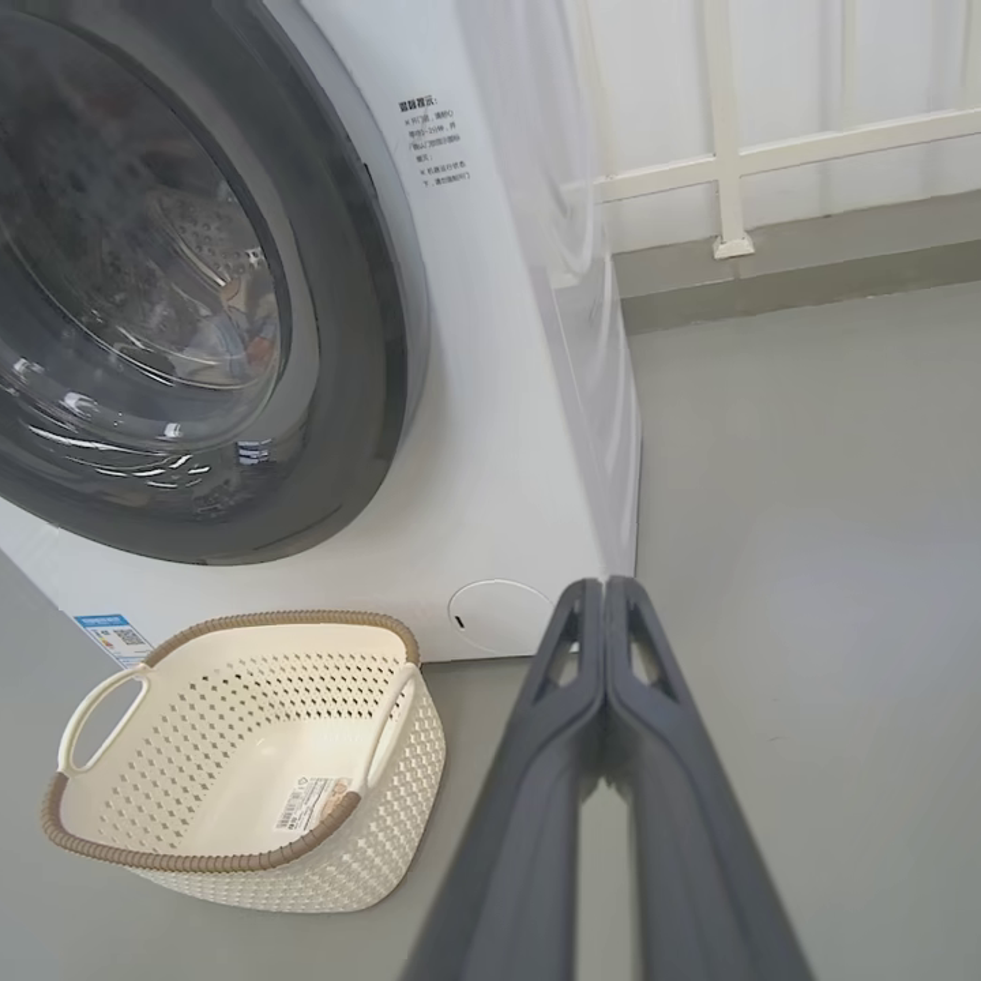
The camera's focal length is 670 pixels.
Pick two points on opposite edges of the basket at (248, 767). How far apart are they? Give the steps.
Actual size ≈ 22.4 cm
Opposite edges: (212, 899), (290, 614)
Size in pixels = √((290 - 212)² + (899 - 614)²) = 295 px
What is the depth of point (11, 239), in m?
0.497
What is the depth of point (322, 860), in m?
0.412
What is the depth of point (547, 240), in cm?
45.3
